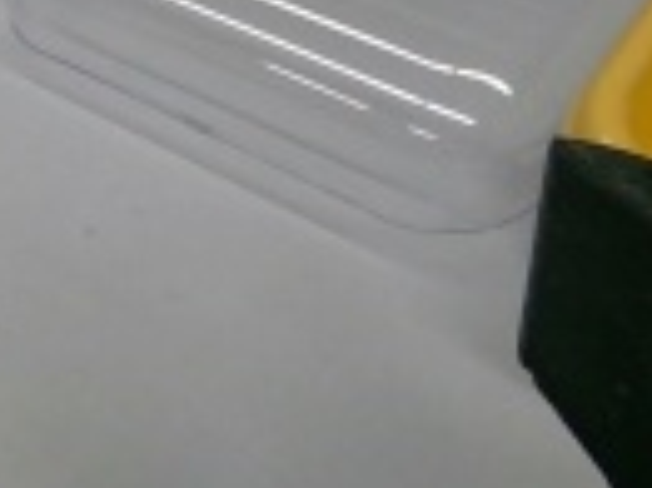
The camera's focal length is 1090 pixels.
Prompt: camera to the spot at pixel (x=181, y=405) distance pls
(A) 10 cm (B) 64 cm (C) 19 cm (D) 34 cm
Response: C

Prompt: camera to the spot at pixel (x=266, y=176) distance pls
(A) 13 cm (B) 22 cm
Response: B

Prompt: camera to the spot at pixel (x=161, y=450) distance pls
(A) 18 cm (B) 11 cm (C) 4 cm (D) 7 cm
Response: A

Prompt: camera to the spot at pixel (x=151, y=77) distance pls
(A) 23 cm (B) 16 cm (C) 33 cm
Response: A

Prompt: camera to the spot at pixel (x=296, y=400) distance pls
(A) 33 cm (B) 19 cm (C) 60 cm
Response: B

